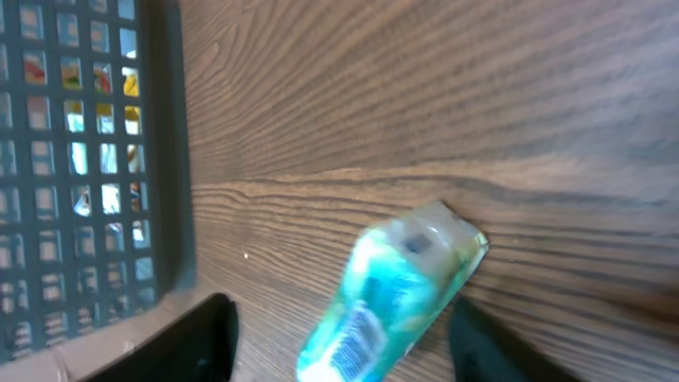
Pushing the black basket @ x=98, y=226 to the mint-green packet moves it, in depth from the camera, closer
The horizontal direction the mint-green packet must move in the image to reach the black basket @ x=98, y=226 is left.
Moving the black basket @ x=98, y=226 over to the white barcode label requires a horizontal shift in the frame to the right.
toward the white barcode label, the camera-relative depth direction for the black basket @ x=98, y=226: closer
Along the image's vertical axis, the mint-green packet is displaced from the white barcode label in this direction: up.
